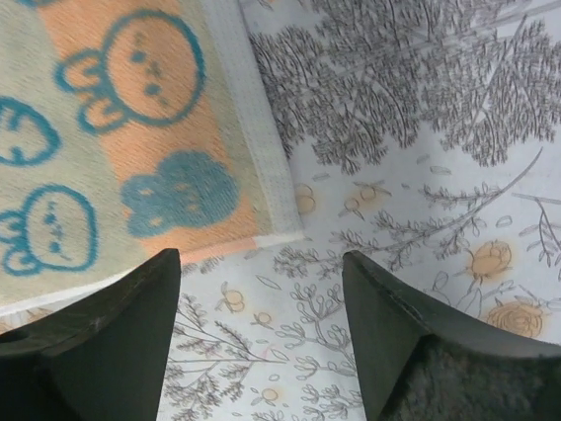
Point <435, 364> is at a depth of 6.9 centimetres.
Between point <217, 194> and point <430, 140>, the distance is 10.1 centimetres.
In this image, the depth of point <430, 140> is roughly 18.9 centimetres.
